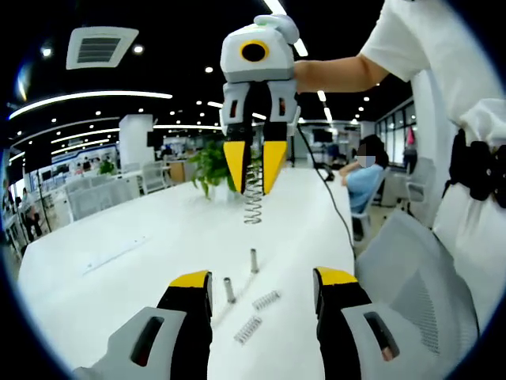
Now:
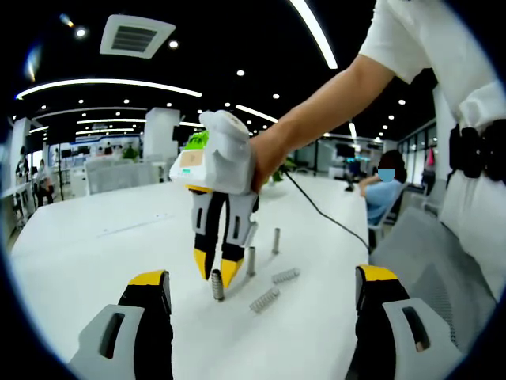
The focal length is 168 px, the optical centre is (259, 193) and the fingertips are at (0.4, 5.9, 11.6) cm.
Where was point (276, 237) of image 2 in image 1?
[252, 258]
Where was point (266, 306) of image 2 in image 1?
[249, 335]
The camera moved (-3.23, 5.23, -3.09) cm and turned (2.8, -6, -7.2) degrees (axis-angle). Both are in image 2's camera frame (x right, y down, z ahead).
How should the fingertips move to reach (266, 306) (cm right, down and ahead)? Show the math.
Same point in image 1: (249, 335)
Lens distortion: too large to triangulate
Estimated depth: about 20.6 cm
Right of the camera: about 0.9 cm
Down from the camera: about 16.7 cm
Offset = (right, down, depth) - fingertips = (0.9, 16.7, 20.6) - (0.4, 5.9, 11.6) = (0.5, 10.8, 9.0) cm
Between the fingers? no
